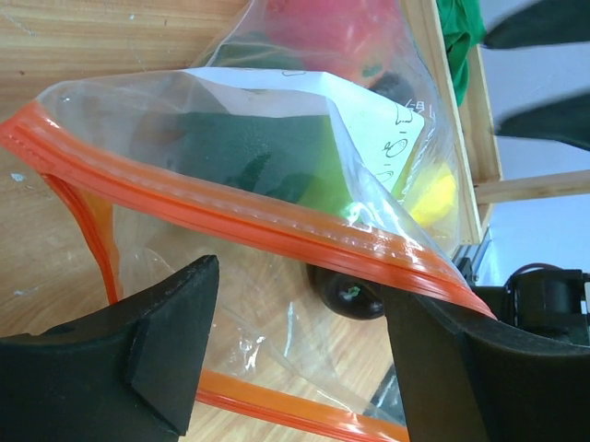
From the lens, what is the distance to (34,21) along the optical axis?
0.433 feet

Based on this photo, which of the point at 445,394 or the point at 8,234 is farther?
the point at 8,234

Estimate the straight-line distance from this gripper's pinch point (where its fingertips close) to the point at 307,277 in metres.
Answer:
0.100

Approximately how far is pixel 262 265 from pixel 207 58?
0.118 metres

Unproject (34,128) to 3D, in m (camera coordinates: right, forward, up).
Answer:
(-0.067, 0.090, 0.024)

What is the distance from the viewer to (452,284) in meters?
0.100

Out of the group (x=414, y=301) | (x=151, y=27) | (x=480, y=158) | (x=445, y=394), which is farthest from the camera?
(x=480, y=158)

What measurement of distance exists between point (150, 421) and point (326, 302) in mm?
164

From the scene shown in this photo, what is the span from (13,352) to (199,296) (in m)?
0.078

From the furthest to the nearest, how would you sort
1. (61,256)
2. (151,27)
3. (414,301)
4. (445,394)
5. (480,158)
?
(480,158) > (151,27) > (61,256) > (414,301) > (445,394)

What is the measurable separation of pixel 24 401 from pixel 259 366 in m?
0.165

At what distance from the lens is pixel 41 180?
129mm

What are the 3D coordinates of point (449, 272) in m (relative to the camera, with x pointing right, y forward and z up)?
(0.042, 0.101, -0.014)

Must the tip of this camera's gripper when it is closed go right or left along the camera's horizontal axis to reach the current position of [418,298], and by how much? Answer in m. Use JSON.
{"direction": "right", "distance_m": 0.035}

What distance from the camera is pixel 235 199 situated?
9.0 centimetres

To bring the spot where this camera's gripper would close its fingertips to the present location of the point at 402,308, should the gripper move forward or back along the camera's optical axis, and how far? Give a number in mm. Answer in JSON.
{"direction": "back", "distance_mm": 30}

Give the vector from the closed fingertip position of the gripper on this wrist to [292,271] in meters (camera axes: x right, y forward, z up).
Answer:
(-0.004, 0.086, -0.012)

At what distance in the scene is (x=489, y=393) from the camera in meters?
0.064

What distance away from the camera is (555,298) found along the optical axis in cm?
39.2

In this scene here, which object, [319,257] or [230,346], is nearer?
[319,257]

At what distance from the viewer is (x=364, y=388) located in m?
0.295

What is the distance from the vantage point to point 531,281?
0.415m

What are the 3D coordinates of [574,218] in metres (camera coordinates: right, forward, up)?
(0.503, 0.652, 0.010)

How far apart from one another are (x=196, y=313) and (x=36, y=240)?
0.210 ft

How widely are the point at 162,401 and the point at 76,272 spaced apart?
71mm

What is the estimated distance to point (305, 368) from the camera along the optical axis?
9.36 inches

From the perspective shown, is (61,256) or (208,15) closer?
(61,256)
